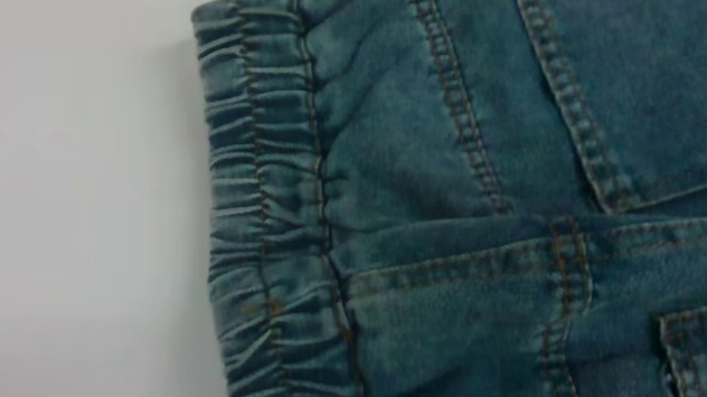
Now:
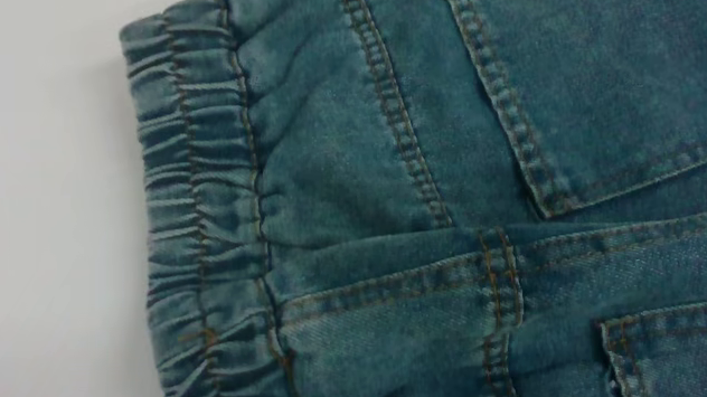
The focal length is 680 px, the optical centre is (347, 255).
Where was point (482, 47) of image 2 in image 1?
[547, 43]
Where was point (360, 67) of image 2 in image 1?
[425, 58]
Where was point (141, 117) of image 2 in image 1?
[209, 98]
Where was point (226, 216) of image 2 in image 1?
[289, 197]
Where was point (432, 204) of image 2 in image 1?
[493, 196]
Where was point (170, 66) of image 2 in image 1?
[240, 49]
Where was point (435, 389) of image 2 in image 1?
[493, 373]
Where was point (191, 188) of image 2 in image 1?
[256, 169]
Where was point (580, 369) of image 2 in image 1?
[637, 361]
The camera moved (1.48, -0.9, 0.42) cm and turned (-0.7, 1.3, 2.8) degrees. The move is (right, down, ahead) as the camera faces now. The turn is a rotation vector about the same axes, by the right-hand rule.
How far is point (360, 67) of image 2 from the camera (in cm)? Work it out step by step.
Same point in image 1: (425, 58)
Lens distortion: small
Without the rotation = (425, 58) rotated by (0.7, -1.3, -2.8) degrees = (400, 46)
Disparity in x = 400 - 360 = 40 px
Pixels from centre = 400 - 347 = 53 px
Depth = (focal length * move right - pixels from centre * move ahead) / disparity = (680 * 1.48 - 53 * 0.42) / 40 = (1006.4 - 22.26) / 40 = 984.14 / 40 = 24.6 cm
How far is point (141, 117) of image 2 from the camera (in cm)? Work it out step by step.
Same point in image 1: (209, 98)
Lens distortion: small
Without the rotation = (209, 98) rotated by (0.7, -1.3, -2.8) degrees = (185, 96)
Disparity in x = 185 - 141 = 44 px
Pixels from centre = 185 - 347 = -162 px
Depth = (focal length * move right - pixels from centre * move ahead) / disparity = (680 * 1.48 - (-162) * 0.42) / 44 = (1006.4 - (-68.04)) / 44 = 1074.44 / 44 = 24.4 cm
